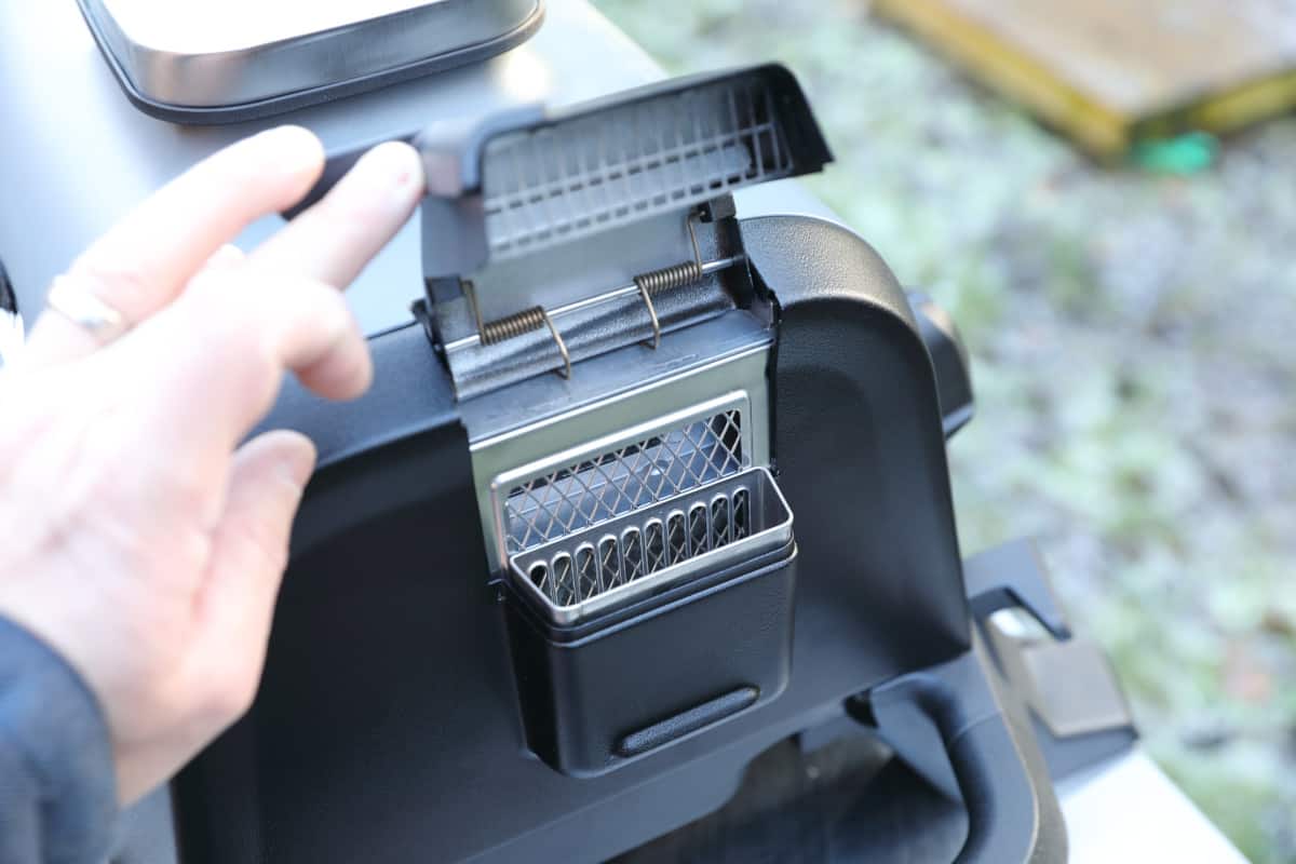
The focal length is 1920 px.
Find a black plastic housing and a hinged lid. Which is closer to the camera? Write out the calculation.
Black plastic housing: pixel (653, 664), depth ≈ 51.5 cm
Hinged lid: pixel (595, 216), depth ≈ 45.2 cm
Compare the depths: 45.2 < 51.5
Answer: hinged lid
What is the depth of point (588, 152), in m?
0.449
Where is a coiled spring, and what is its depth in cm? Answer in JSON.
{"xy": [521, 328], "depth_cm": 48.1}
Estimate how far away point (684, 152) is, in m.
0.460
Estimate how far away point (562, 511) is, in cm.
50.6
